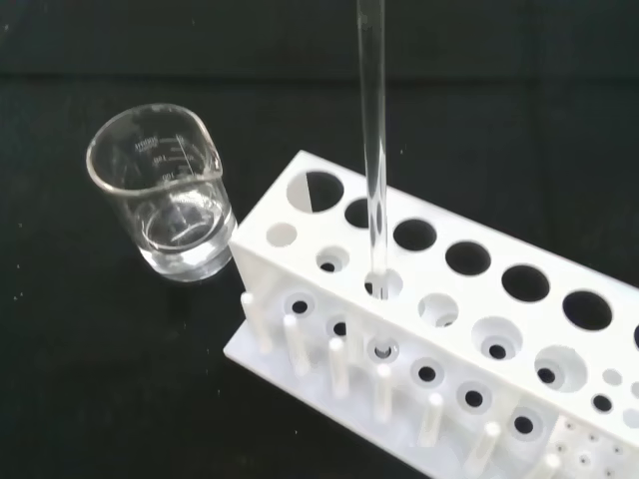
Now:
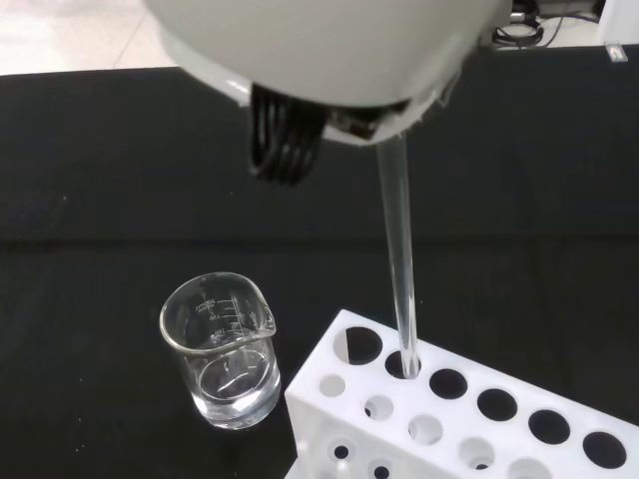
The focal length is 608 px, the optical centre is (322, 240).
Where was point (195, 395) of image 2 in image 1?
[139, 243]
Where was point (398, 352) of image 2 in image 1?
[364, 200]
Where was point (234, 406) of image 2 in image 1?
[183, 256]
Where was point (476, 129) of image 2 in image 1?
out of view
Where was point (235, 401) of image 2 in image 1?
[183, 251]
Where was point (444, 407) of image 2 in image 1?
[407, 259]
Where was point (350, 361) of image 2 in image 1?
[312, 209]
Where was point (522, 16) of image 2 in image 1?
out of view
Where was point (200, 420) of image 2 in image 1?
[148, 271]
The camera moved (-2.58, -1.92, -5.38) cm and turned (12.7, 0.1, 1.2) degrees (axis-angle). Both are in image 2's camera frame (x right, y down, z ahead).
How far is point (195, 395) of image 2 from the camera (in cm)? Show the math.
Same point in image 1: (139, 243)
Lens distortion: small
Corrected for the turn = (139, 243) rotated by (-12.7, -0.1, -1.2) degrees = (134, 384)
Shift in x = 134 - 195 = -61 px
Pixels from centre = 134 - 322 = -188 px
Depth = (focal length × move right - pixels from centre × move ahead) / shift = (608 × (-2.58) - (-188) × (-5.38)) / (-61) = (-1568.64 - 1011.44) / (-61) = -2580.08 / (-61) = 42.3 cm
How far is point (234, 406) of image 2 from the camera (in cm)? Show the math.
Same point in image 1: (183, 256)
Lens distortion: small
Corrected for the turn = (183, 256) rotated by (-12.7, -0.1, -1.2) degrees = (179, 397)
Shift in x = 179 - 234 = -55 px
Pixels from centre = 179 - 322 = -143 px
Depth = (focal length × move right - pixels from centre × move ahead) / shift = (608 × (-2.58) - (-143) × (-5.38)) / (-55) = (-1568.64 - 769.34) / (-55) = -2337.98 / (-55) = 42.5 cm
